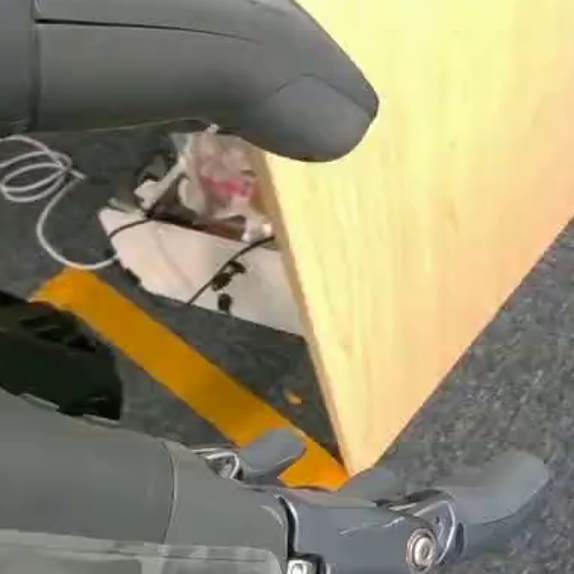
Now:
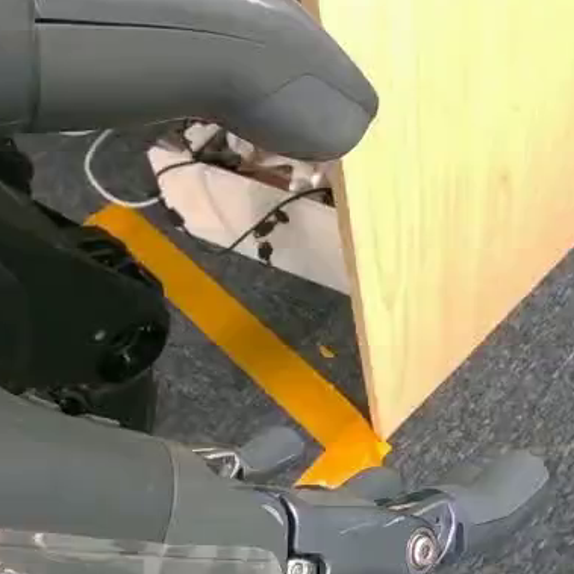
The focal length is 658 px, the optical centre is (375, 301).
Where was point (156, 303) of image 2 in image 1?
[110, 373]
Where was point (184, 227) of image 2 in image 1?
[141, 286]
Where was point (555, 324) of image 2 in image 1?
[517, 350]
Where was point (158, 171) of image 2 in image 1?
[111, 233]
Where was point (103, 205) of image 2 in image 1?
[58, 270]
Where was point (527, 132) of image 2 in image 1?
[467, 167]
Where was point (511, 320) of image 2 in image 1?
[474, 349]
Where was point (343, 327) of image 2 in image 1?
[308, 372]
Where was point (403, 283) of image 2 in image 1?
[359, 325]
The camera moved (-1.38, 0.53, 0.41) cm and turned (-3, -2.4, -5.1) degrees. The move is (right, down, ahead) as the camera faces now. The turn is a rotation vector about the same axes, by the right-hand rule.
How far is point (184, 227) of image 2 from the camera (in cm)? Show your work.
In image 1: (141, 286)
Lens distortion: small
Without the rotation = (141, 286) rotated by (3, 2.4, 5.1) degrees = (175, 233)
Disparity in x = 175 - 184 = -9 px, too small to triangulate
Depth ≈ 85.0 cm
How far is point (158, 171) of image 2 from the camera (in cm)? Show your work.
In image 1: (111, 233)
Lens distortion: small
Without the rotation = (111, 233) rotated by (3, 2.4, 5.1) degrees = (149, 177)
Disparity in x = 149 - 158 = -9 px, too small to triangulate
Depth ≈ 79.4 cm
